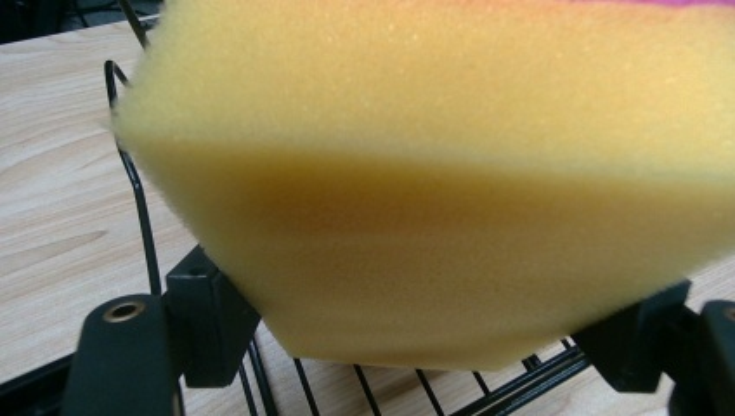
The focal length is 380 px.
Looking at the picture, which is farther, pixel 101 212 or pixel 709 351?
pixel 101 212

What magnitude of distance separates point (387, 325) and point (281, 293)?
23 millimetres

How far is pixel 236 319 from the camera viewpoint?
0.074 meters

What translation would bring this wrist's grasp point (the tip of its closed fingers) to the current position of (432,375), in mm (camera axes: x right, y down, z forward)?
(17, 62, 43)

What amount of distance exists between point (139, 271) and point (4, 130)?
13.4cm

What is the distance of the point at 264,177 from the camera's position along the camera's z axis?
36mm

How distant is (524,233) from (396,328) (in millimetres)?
42

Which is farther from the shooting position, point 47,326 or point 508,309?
point 47,326

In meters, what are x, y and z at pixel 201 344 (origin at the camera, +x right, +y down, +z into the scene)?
(-0.031, 0.025, 0.070)

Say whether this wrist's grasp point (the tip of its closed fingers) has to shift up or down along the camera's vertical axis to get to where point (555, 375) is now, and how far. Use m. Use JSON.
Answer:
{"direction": "down", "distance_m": 0.038}

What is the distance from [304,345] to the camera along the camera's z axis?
0.309 feet

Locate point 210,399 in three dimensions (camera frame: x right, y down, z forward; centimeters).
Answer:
(-6.3, 7.6, 14.9)

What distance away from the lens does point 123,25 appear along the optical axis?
0.885 feet

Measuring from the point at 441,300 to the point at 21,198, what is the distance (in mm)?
234

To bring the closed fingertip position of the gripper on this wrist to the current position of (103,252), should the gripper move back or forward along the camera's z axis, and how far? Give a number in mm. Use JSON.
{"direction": "forward", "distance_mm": 66}

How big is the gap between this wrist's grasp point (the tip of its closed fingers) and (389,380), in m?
0.076

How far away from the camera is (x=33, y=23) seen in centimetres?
117.1

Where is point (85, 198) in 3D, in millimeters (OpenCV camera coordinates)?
(-147, -5, 195)

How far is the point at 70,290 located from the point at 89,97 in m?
0.128

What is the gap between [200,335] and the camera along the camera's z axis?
69 millimetres

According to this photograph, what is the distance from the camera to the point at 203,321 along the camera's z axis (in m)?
0.069

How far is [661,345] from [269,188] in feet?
0.246

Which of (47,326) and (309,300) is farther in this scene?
(47,326)

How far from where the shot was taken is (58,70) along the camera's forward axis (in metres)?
0.244

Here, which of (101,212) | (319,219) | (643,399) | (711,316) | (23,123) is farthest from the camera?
(23,123)

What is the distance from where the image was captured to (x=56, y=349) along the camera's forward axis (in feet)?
0.516

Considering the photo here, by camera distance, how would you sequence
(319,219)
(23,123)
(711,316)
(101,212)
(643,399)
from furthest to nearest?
(23,123), (101,212), (643,399), (711,316), (319,219)
